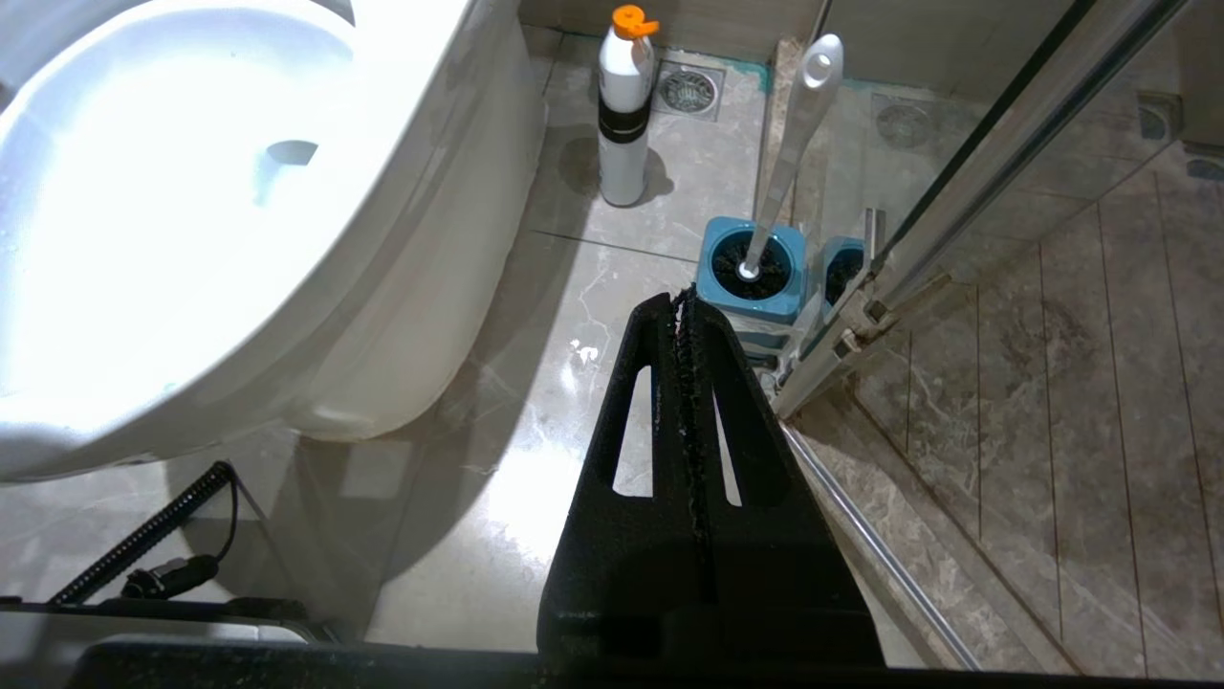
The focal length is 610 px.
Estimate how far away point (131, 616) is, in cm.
42.2
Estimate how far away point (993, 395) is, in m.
0.69
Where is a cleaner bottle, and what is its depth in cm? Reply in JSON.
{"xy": [623, 116], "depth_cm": 66.5}
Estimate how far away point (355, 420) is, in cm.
63.8
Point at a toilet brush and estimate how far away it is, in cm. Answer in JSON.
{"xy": [794, 144], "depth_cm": 41.6}
